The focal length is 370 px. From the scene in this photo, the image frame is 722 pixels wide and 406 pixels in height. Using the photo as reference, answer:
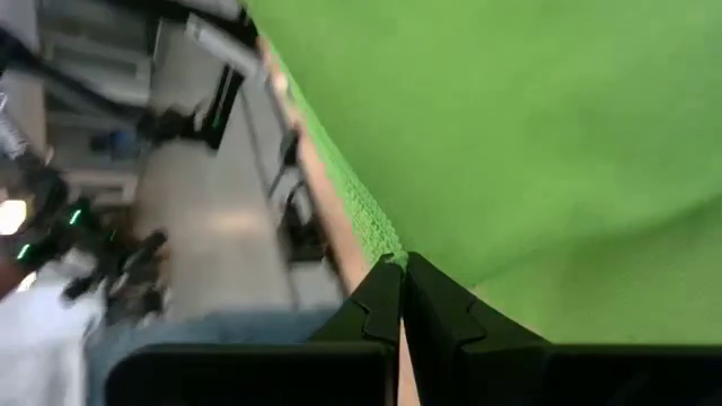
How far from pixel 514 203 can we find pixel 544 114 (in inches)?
1.99

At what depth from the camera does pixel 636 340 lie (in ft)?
0.548

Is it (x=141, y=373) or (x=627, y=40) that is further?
(x=627, y=40)

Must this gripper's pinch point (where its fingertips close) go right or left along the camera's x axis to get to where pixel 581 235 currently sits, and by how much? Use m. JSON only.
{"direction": "right", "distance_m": 0.096}

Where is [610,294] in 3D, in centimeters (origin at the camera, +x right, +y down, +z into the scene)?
(12.1, 4.3, 17.6)

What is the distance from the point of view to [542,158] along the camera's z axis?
0.188 meters

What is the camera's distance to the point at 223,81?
0.723 metres

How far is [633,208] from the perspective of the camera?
16.7cm

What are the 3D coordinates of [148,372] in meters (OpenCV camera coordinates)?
(-0.021, 0.016, 0.035)

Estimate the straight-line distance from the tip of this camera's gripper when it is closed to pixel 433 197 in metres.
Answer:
0.091

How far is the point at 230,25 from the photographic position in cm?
61.4

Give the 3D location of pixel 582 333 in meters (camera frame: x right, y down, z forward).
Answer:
(0.113, 0.065, 0.185)

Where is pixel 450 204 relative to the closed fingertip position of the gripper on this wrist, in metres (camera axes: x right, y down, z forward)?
(0.036, -0.019, 0.080)

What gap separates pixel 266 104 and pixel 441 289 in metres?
0.562

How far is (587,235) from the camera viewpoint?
17.6 centimetres

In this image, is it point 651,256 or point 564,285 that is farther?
point 564,285

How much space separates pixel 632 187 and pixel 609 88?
0.049 meters

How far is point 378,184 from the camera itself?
0.202 metres

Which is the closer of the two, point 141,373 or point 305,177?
point 141,373

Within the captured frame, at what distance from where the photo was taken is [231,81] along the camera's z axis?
27.28 inches

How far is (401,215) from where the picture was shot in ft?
0.631

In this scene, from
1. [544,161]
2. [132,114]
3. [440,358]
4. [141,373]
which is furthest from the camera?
[132,114]

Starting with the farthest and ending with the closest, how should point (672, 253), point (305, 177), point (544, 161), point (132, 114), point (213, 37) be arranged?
point (132, 114) → point (213, 37) → point (305, 177) → point (544, 161) → point (672, 253)

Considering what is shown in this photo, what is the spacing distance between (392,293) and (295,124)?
1.471ft

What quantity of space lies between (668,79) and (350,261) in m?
0.287

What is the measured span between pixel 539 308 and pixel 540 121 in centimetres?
10.3

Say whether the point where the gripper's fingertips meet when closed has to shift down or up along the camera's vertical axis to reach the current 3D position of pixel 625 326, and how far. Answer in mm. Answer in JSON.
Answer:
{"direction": "down", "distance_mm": 39}
